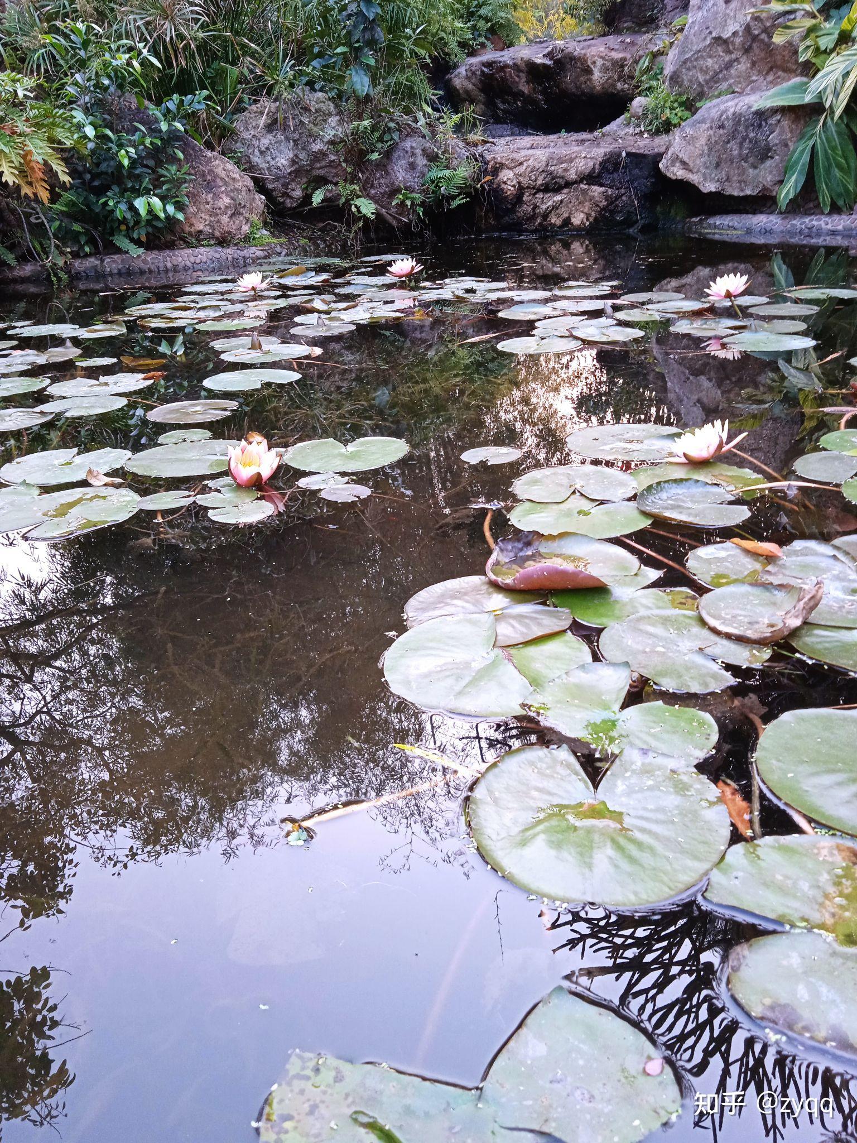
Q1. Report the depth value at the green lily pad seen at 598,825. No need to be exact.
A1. Roughly 68 cm.

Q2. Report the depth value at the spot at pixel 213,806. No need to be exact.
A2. Roughly 75 cm.

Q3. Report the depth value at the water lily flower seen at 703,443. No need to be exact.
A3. Roughly 115 cm.

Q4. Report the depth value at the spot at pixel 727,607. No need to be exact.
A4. Roughly 88 cm.

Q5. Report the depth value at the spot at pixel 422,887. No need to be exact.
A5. Roughly 68 cm.

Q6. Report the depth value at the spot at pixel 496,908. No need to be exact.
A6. Roughly 66 cm.

